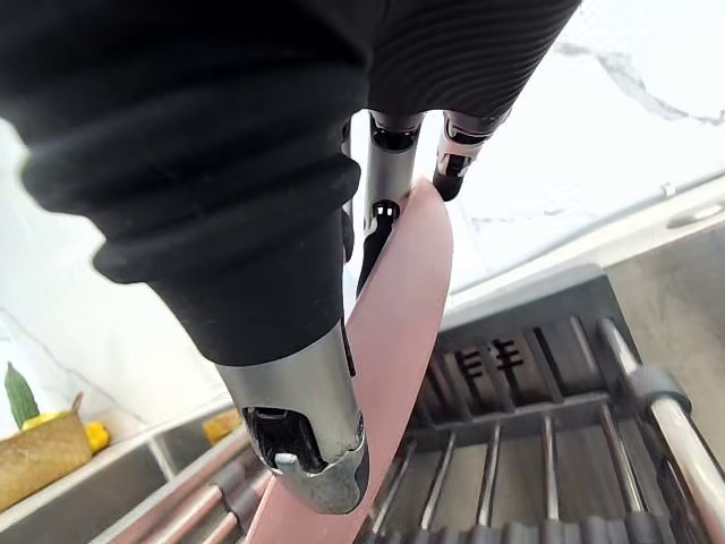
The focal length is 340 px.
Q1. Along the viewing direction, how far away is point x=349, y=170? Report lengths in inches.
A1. 2.3 in.

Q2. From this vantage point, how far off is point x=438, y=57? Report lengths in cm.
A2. 6.9 cm.

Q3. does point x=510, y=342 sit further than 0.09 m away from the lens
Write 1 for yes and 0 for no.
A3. 1

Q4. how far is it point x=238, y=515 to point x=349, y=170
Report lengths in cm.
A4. 17.6 cm.

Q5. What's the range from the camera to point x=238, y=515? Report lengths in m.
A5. 0.163 m.

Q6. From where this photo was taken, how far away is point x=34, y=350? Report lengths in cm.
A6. 76.5 cm.

